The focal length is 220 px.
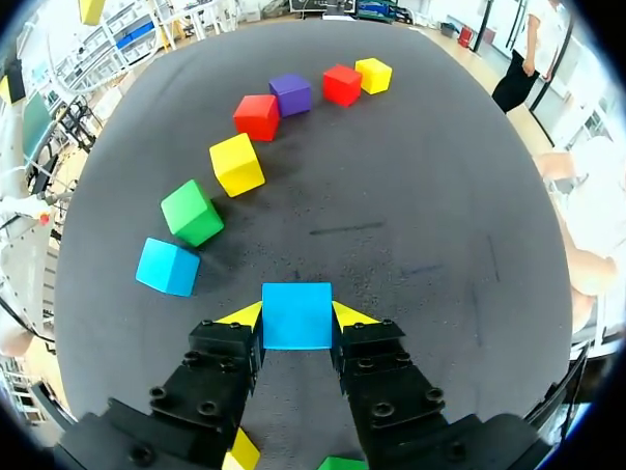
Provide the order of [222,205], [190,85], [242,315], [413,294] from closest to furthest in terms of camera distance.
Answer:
[242,315]
[413,294]
[222,205]
[190,85]

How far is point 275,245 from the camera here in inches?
5.68

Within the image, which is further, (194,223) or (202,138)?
(202,138)

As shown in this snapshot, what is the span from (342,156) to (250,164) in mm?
75

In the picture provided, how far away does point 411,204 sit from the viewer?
0.504 ft

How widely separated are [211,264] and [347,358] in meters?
0.11

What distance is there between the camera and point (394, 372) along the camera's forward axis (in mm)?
56

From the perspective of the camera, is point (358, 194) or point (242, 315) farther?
point (358, 194)

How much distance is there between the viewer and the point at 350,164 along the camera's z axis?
0.544ft

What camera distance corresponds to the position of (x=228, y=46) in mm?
265

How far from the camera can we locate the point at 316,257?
0.14 metres

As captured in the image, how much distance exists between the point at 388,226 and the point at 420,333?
3.07 inches

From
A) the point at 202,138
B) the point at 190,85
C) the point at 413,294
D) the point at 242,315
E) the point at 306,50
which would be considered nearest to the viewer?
the point at 242,315

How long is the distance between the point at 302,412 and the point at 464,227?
0.18 metres

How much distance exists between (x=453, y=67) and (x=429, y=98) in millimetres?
174

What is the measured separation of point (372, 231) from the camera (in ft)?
0.48

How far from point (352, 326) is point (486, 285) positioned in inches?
5.31

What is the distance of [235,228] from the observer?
0.15 m

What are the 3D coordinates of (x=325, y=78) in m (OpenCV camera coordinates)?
(0.014, -0.150, 0.171)

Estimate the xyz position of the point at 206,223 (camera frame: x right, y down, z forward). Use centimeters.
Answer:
(-6.9, -0.7, 13.1)

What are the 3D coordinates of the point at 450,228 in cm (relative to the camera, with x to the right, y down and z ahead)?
(10.7, -0.4, 14.7)

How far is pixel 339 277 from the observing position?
13.7 cm

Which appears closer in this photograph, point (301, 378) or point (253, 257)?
point (301, 378)
